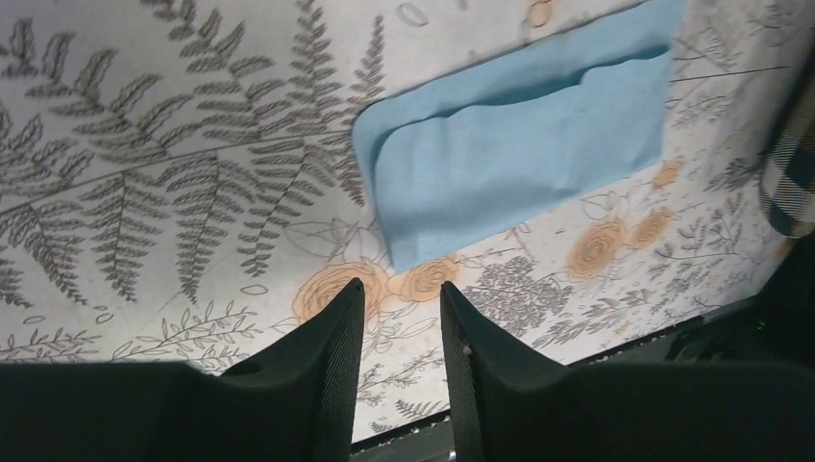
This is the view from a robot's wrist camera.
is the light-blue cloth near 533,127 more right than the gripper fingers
Yes.
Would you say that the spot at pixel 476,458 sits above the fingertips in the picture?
No.
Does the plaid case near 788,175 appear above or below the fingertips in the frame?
Above.
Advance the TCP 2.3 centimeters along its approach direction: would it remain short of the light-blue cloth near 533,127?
Yes.
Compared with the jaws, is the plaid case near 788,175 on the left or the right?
right
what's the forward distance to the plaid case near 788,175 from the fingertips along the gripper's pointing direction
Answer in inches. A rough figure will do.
3
